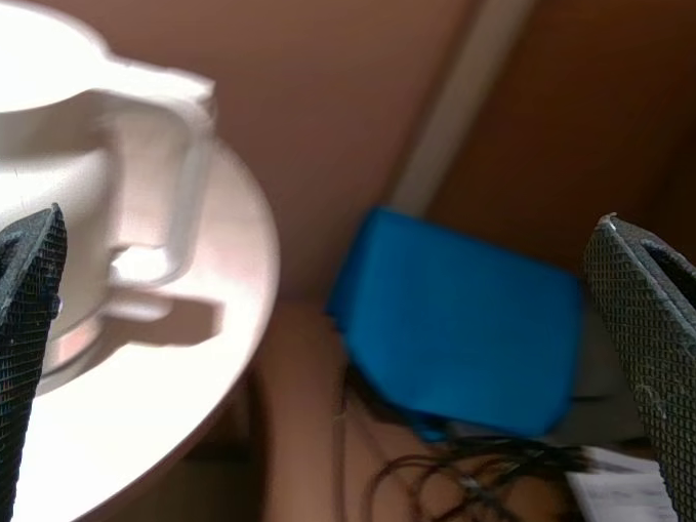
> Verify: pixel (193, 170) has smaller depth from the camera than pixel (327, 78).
yep
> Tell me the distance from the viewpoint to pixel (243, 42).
~29.0 inches
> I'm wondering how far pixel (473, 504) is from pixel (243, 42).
~22.3 inches
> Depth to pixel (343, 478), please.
~28.3 inches
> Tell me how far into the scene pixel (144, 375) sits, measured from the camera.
~15.5 inches
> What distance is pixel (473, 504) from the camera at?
~28.6 inches
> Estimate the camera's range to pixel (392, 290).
~31.0 inches
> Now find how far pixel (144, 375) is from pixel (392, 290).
~16.9 inches
